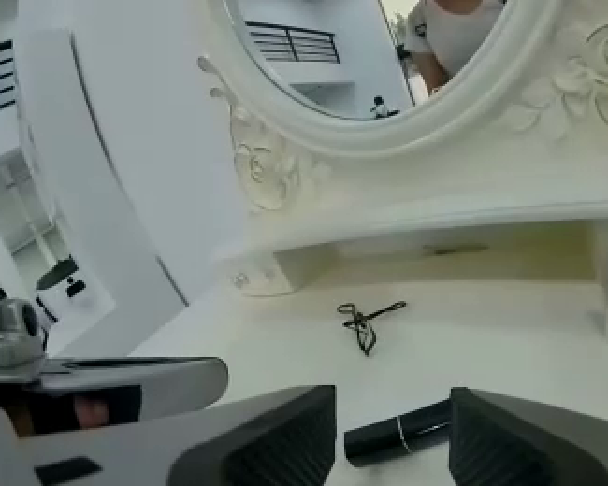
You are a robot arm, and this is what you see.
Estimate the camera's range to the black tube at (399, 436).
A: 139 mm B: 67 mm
A
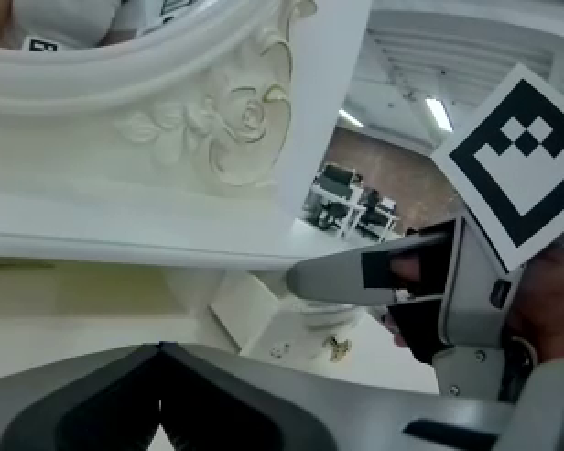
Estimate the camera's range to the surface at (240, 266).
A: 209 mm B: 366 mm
A
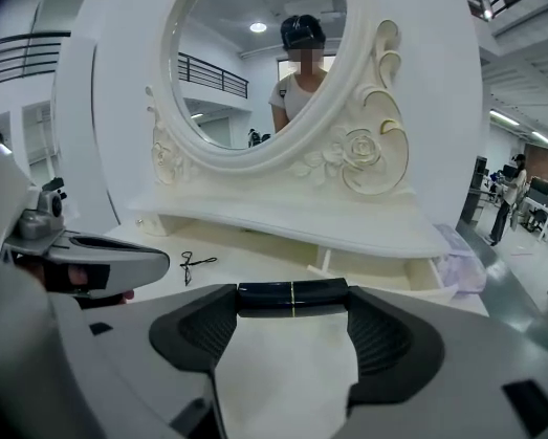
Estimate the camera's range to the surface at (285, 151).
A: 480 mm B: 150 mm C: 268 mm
C
